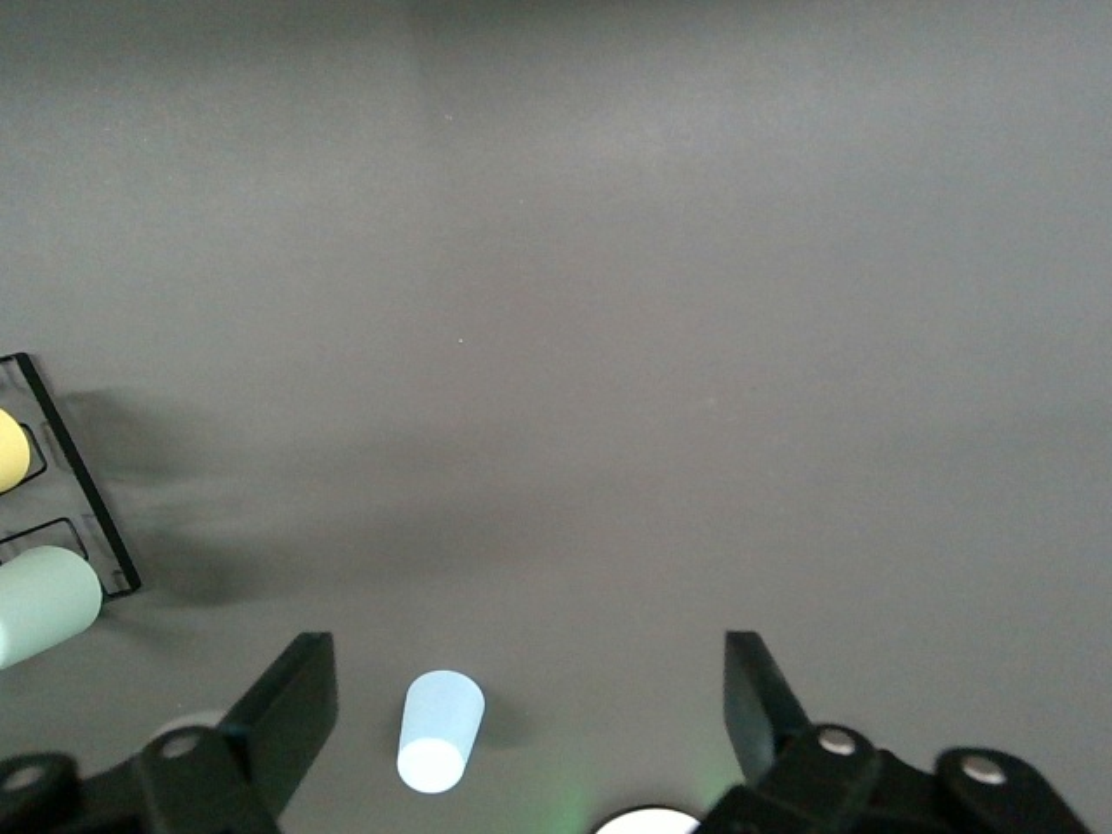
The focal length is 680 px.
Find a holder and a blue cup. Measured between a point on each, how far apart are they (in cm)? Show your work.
Holder: at (72, 476), depth ≈ 58.3 cm
Blue cup: at (436, 728), depth ≈ 57.1 cm
Offset across the image ≈ 38.7 cm
Depth offset = 58.3 − 57.1 = 1.2 cm
Total distance = √(offset across the image² + depth offset²) = √(38.7² + 1.2²) = 38.7 cm
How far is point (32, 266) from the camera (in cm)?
53.4
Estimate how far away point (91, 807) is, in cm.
10.0
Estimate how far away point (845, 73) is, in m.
0.51
